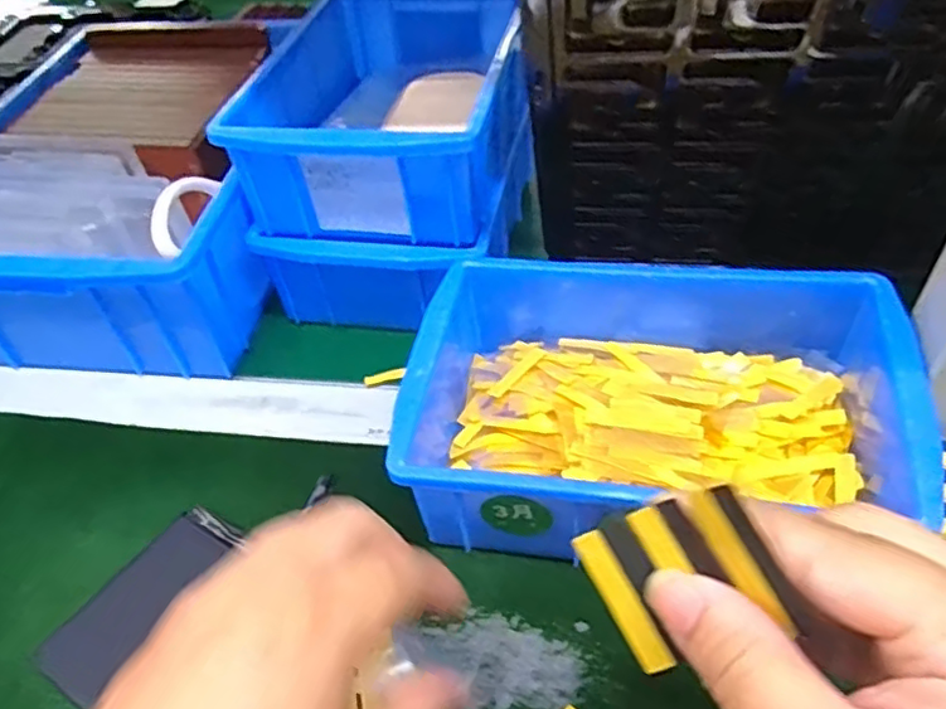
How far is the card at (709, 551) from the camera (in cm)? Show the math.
Edge pixels: (704, 488), (789, 636)
Real size ≈ 4.1 cm
Apparent size = √((789 - 704)² + (636 - 488)²) = 171 px
Focal length ≈ 730 px
Distance from the camera = focal length × real size / apparent size = 730 × 4.1 / 171 = 17.5 cm
